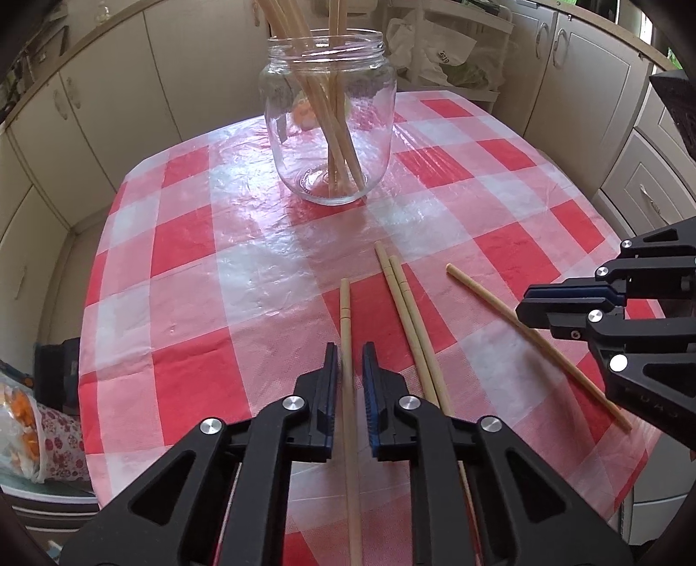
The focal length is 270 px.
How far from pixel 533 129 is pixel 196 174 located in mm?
937

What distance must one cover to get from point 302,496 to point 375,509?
33 mm

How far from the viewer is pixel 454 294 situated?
14.8cm

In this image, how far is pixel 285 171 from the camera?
0.160 m

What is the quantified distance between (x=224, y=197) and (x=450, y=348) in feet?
0.646

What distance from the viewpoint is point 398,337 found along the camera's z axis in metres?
0.135

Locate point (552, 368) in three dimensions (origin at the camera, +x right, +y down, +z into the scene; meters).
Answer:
(0.123, 0.051, 0.119)

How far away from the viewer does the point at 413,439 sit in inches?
2.67

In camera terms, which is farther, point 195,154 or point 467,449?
point 195,154

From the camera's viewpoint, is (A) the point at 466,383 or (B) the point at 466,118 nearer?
(A) the point at 466,383

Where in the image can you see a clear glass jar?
(329, 118)

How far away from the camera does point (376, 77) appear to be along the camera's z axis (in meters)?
0.112

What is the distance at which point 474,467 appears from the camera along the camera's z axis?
58mm

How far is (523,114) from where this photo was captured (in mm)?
607

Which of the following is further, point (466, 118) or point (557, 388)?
point (466, 118)

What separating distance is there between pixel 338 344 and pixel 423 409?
6.6cm

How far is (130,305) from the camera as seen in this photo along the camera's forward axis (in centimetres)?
14.1

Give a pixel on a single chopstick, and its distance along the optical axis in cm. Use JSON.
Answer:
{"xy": [346, 314], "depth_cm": 14.0}

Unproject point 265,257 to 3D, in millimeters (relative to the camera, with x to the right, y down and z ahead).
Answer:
(-51, -16, 162)
